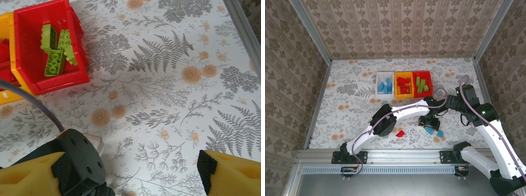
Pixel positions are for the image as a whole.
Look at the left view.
For alignment with the red bin @ (53, 83), what lateral step should the arm take? (in cm)
left by 16.0
Project the fingertip-to-red bin @ (53, 83) vector onto the approach axis: how long is it? (in cm)
23.9
